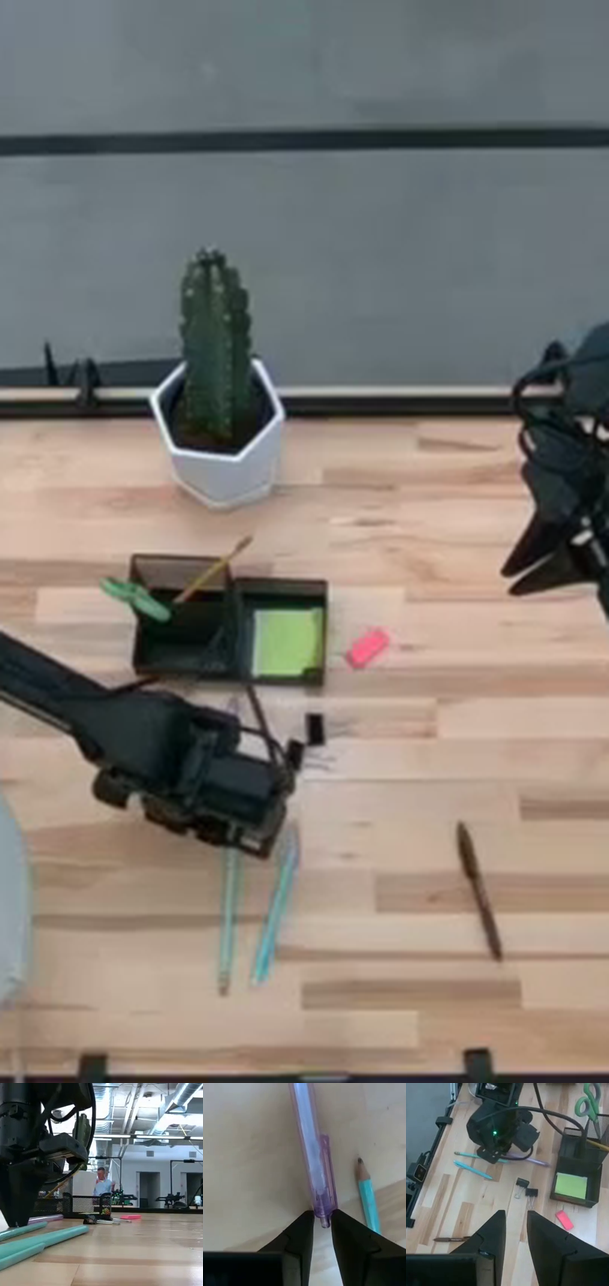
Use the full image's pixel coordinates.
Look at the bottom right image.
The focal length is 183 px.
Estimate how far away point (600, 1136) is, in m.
0.47
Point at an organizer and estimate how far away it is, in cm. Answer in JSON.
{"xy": [582, 1167], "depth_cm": 46.8}
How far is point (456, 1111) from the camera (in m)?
0.65
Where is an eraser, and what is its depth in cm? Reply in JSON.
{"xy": [565, 1219], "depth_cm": 45.3}
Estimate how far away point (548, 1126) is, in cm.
56.6
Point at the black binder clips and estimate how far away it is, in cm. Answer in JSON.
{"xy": [528, 1191], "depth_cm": 49.5}
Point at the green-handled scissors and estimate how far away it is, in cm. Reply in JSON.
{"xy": [590, 1099], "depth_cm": 39.2}
